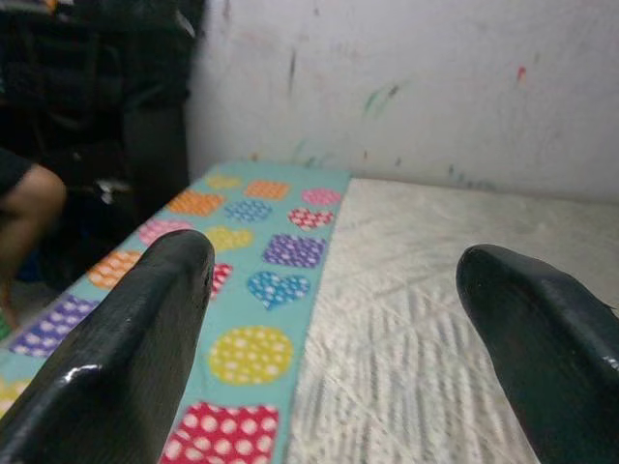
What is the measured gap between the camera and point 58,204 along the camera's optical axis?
991 mm

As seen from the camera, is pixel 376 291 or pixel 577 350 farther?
pixel 376 291

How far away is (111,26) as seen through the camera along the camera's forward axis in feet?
3.063

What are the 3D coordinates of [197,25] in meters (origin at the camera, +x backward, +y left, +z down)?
(-1.220, 0.365, -0.630)

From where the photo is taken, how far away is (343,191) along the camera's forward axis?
1.201 metres

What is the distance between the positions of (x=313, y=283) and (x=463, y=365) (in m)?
0.304

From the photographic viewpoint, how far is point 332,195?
3.813 feet

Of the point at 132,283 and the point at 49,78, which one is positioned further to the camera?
the point at 49,78

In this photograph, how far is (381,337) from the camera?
64.7cm

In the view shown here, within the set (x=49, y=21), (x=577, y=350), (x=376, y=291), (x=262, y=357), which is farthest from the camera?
(x=49, y=21)

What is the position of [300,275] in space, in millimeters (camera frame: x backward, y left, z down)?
(-794, 30, 94)

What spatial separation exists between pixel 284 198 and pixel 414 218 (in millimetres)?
363

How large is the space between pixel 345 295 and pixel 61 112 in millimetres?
873

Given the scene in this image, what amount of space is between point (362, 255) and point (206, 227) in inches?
14.66

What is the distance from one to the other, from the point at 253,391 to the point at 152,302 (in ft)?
1.687

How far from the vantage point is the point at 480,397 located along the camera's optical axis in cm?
54.9

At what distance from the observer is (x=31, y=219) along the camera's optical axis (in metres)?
0.949

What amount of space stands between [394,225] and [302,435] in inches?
25.39

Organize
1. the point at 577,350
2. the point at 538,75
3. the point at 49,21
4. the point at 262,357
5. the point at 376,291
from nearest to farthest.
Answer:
the point at 577,350 → the point at 262,357 → the point at 376,291 → the point at 49,21 → the point at 538,75

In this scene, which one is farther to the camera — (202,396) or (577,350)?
(202,396)

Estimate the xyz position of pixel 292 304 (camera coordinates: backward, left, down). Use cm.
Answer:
(-71.2, 4.1, 13.5)

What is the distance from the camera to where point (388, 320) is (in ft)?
2.253

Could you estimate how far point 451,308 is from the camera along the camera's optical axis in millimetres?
726
